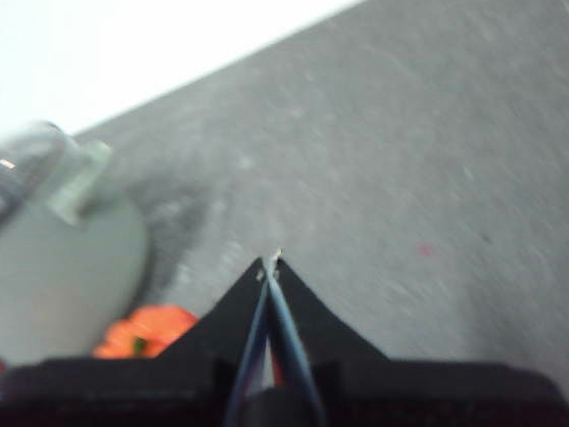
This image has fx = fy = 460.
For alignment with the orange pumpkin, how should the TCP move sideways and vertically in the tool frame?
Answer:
Left 0.078 metres; down 0.120 metres
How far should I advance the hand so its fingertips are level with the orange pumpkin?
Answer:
0.116 metres
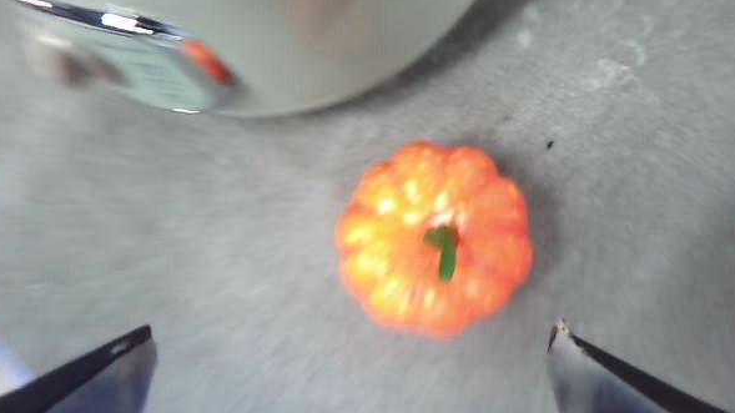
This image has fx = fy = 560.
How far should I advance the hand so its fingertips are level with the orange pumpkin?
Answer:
0.089 metres
